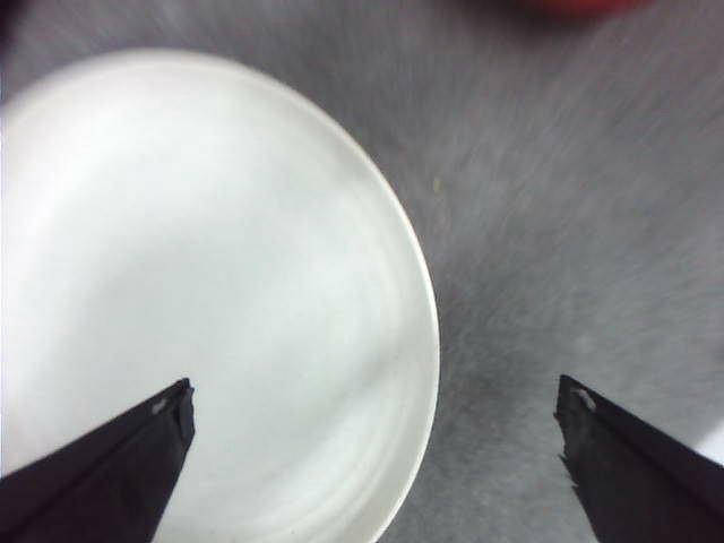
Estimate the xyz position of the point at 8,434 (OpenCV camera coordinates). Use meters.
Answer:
(-0.156, 0.070, 0.218)

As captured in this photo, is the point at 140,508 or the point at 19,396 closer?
the point at 140,508

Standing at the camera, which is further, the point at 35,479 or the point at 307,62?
the point at 307,62

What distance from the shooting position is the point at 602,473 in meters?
0.102

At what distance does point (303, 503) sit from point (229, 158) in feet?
0.445

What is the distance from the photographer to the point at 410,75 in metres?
0.188

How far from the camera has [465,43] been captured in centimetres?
18.4

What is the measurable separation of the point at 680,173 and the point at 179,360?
19.8 centimetres

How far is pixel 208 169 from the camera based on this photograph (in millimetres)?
196

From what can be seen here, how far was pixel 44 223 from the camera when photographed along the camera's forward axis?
210 millimetres

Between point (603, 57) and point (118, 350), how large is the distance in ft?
0.703

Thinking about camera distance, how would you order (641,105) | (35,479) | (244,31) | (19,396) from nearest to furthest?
(35,479)
(641,105)
(244,31)
(19,396)

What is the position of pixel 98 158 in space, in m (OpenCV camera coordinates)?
(-0.109, -0.044, 0.202)

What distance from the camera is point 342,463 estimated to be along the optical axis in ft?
0.642

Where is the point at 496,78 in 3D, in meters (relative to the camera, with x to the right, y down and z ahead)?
(0.042, -0.068, 0.183)

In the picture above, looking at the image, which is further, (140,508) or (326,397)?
(326,397)

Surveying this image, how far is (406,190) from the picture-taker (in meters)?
0.192

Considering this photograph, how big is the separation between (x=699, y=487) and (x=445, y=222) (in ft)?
0.410

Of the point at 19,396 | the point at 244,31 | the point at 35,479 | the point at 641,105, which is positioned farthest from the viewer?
the point at 19,396

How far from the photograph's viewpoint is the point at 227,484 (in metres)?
0.207

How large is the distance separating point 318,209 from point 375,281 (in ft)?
0.109

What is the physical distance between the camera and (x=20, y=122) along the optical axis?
196mm

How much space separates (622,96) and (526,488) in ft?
0.474
